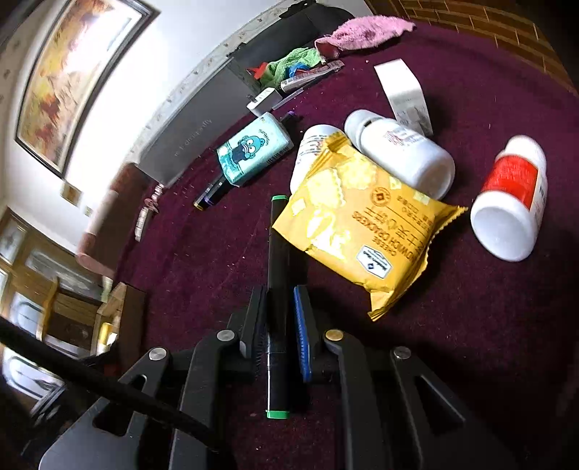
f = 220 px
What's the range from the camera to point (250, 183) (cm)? Somewhere near 22.3 centimeters.
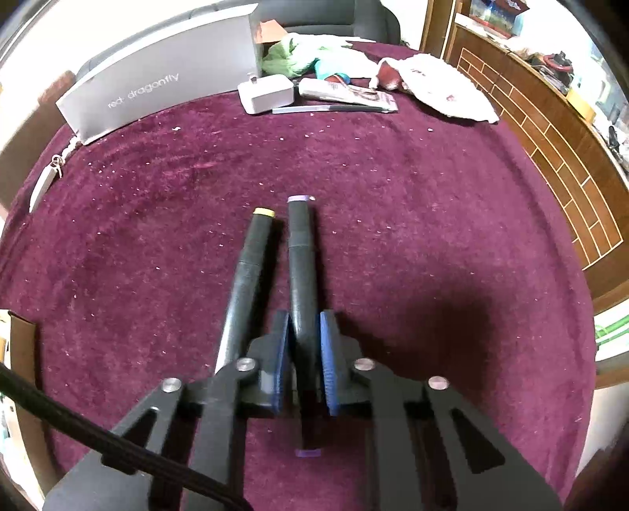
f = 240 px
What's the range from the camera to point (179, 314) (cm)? Somewhere near 13.0 centimeters.
